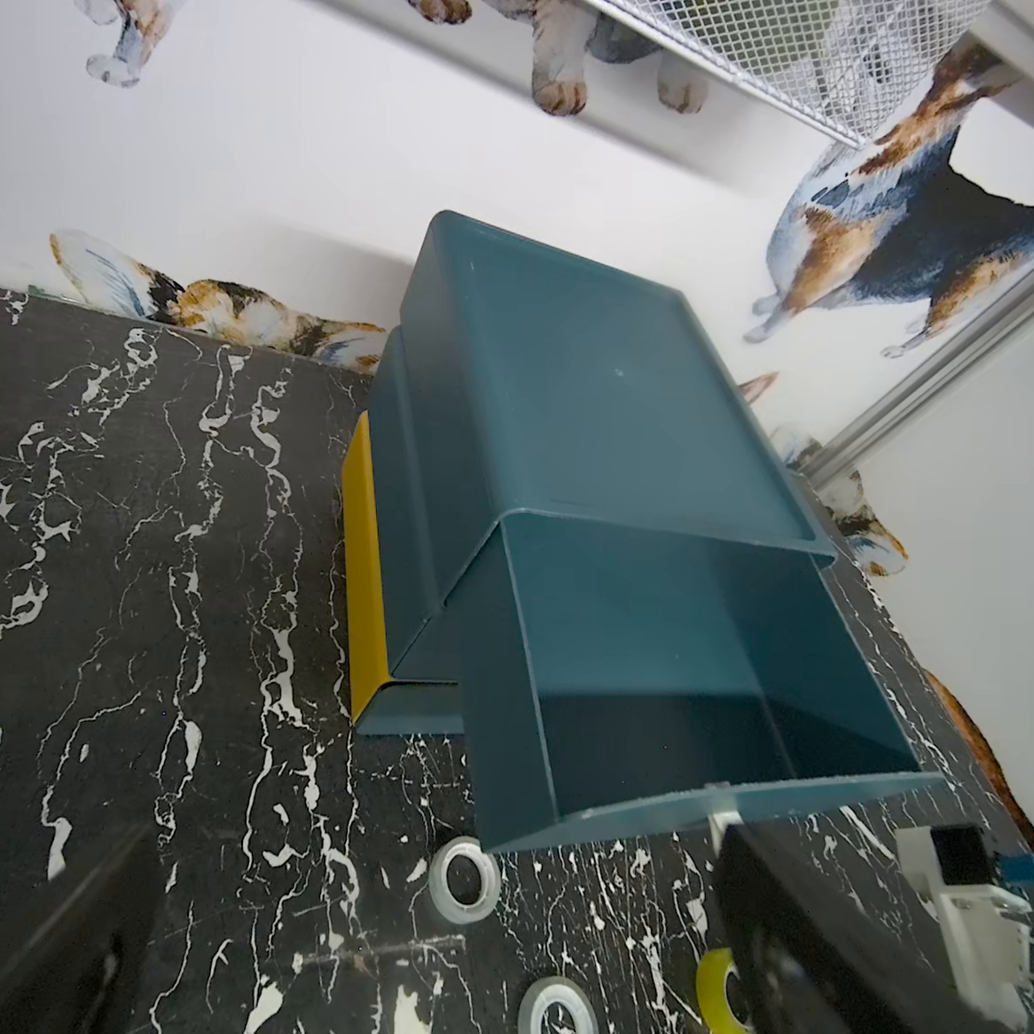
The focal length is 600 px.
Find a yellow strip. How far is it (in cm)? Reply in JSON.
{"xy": [369, 659], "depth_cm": 35.8}
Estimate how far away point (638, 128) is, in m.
0.477
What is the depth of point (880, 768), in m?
0.263
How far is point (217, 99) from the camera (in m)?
0.426
